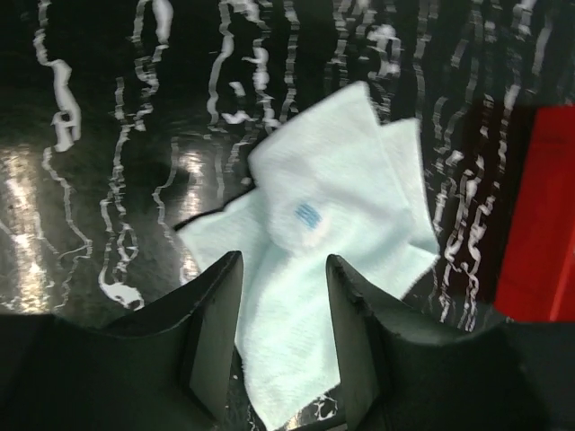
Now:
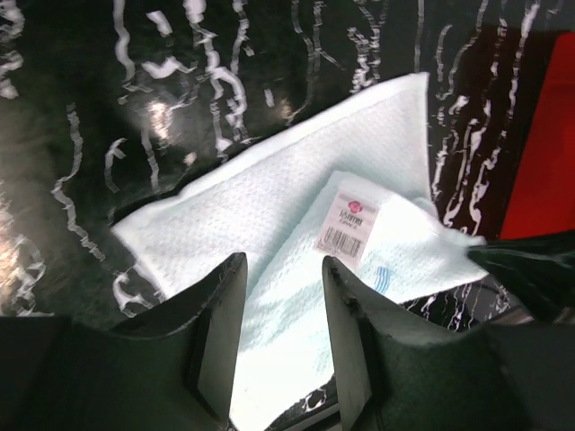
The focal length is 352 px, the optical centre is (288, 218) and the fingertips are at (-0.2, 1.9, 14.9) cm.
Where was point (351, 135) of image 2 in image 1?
[357, 163]
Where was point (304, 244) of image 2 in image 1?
[316, 252]
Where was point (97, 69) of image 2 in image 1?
[194, 115]
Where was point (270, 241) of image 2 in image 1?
[290, 249]
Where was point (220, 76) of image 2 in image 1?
[273, 125]
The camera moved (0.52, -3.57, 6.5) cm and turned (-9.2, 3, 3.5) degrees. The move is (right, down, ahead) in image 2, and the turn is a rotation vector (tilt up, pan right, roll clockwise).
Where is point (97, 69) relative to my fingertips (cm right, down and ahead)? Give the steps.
Same point in image 1: (194, 115)
Lens distortion: small
With the camera's turn undone = (194, 115) rotated by (9.2, -3, -3.5) degrees = (159, 55)
Parallax in x = 159 - 97 = 62 px
Pixels from centre = 159 - 288 = -129 px
Depth = (focal length × move right - pixels from centre × move ahead) / parallax = (352 × 0.52 - (-129) × 6.5) / 62 = (183.04 - (-838.5)) / 62 = 1021.54 / 62 = 16.5 cm
Right of the camera ≈ -9.1 cm
Down from the camera ≈ -7.1 cm
From the fingertips = (right, down, depth) - fingertips = (-9.1, -7.1, 16.5) - (-0.2, 1.9, 14.9) = (-8.9, -9.0, 1.6) cm
Would closing now pinch that exact spot? no
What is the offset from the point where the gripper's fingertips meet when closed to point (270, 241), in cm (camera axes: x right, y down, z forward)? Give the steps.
Same point in image 1: (290, 249)
Lens distortion: small
With the camera's turn undone = (290, 249) rotated by (9.2, -3, -3.5) degrees = (272, 193)
Parallax in y = 193 - 241 = -48 px
Pixels from centre = 193 - 218 = -25 px
Depth = (focal length × move down - pixels from centre × move ahead) / parallax = (352 × (-3.57) - (-25) × 6.5) / (-48) = (-1256.64 - (-162.5)) / (-48) = -1094.14 / (-48) = 22.8 cm
Right of the camera = (x - centre x) × depth / focal length = (270 - 288) × 22.8 / 352 = -1.2 cm
Down from the camera = (y - centre y) × depth / focal length = (241 - 218) × 22.8 / 352 = 1.5 cm
From the fingertips = (right, down, depth) - fingertips = (-1.2, 1.5, 22.8) - (-0.2, 1.9, 14.9) = (-1.0, -0.4, 7.9) cm
Would closing now pinch that exact spot? no
